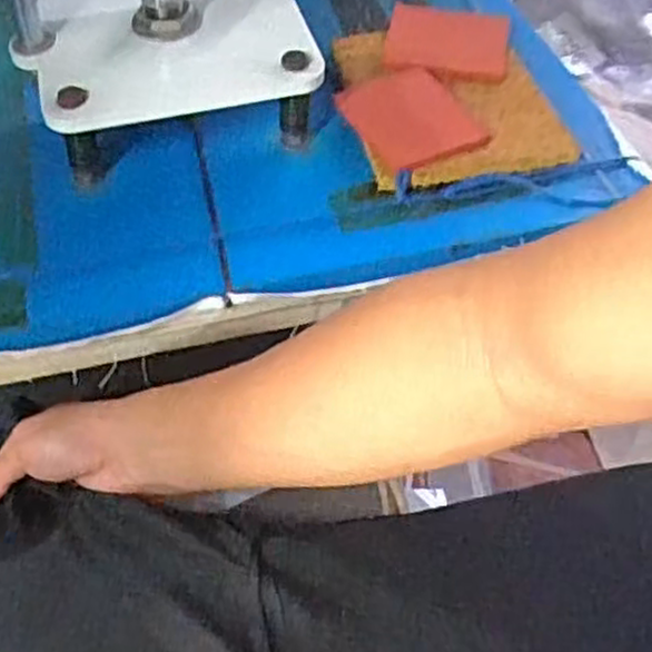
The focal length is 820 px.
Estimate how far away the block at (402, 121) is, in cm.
58.0
